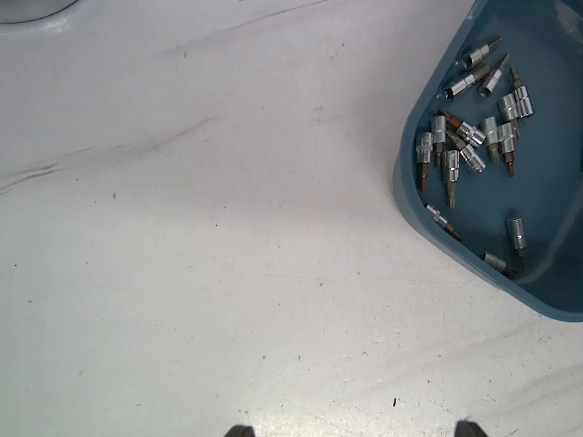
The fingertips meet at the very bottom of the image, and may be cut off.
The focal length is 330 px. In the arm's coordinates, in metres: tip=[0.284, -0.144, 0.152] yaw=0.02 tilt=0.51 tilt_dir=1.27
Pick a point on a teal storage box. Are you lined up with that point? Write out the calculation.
Teal storage box: at (566, 8)
Where the gripper would land: (305, 327)
Error right in the picture ≈ 0.204 m
Error up in the picture ≈ 0.229 m
Picture right, in the arm's axes = (cos(yaw), sin(yaw)) = (cos(0.02), sin(0.02)) = (1.000, 0.020)
Picture up, in the arm's axes = (-sin(yaw), cos(yaw)) = (-0.020, 1.000)
Move = error right · picture right + error up · picture up = 0.204 · (1.000, 0.020) + 0.229 · (-0.020, 1.000) = (0.199, 0.233) m
Goal = tip + move = (0.284, -0.144) + (0.199, 0.233) = (0.483, 0.089) m
Distance to move = √(0.199² + 0.233²) = 0.306 m
Lined up (within 0.02 m)? 0.306 ≥ 0.02, so no
